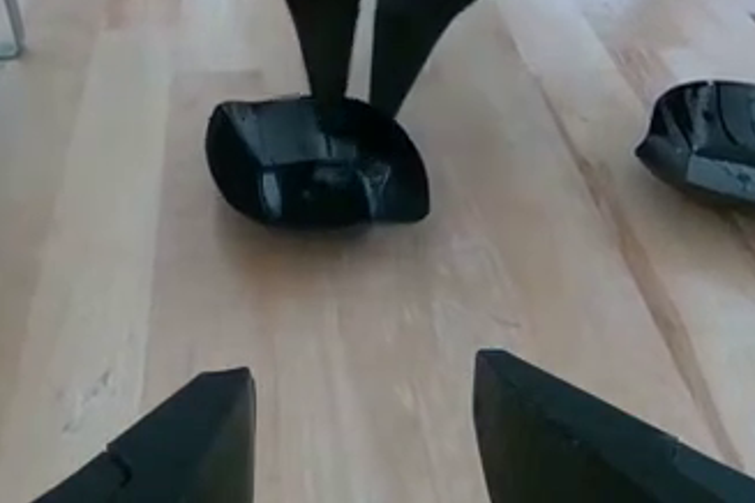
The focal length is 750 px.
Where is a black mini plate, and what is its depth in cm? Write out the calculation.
Location: (315, 160)
Endpoints: (208, 162), (421, 162)
Size in the image = 421 - 208 = 213 px
True size ≈ 8.6 cm
Distance = focal length × true size / size in the image = 750 × 8.6 / 213 = 30.3 cm
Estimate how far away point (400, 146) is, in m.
0.306
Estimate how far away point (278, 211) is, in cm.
28.2
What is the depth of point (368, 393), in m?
0.255
